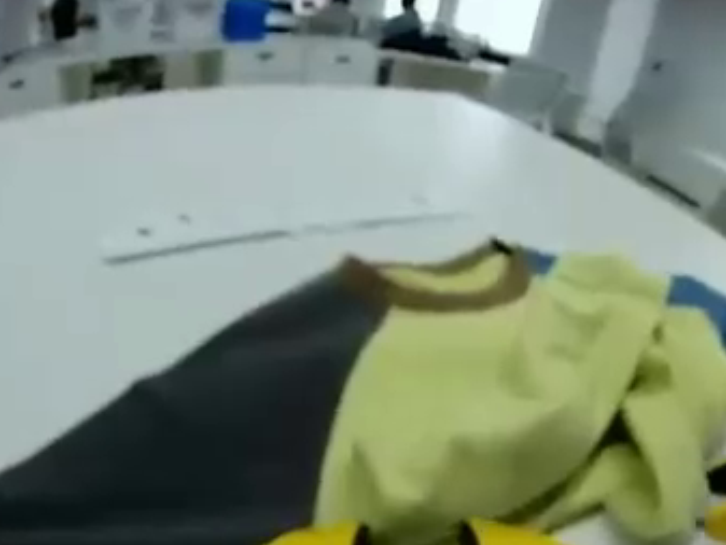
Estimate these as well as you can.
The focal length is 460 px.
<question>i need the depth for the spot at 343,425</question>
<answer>18.0 cm</answer>
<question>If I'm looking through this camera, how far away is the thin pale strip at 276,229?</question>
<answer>32.6 cm</answer>
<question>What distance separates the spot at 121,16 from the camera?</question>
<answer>163.9 cm</answer>
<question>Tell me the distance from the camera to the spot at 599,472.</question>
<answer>15.5 cm</answer>
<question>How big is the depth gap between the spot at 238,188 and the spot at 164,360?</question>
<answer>17.9 cm</answer>
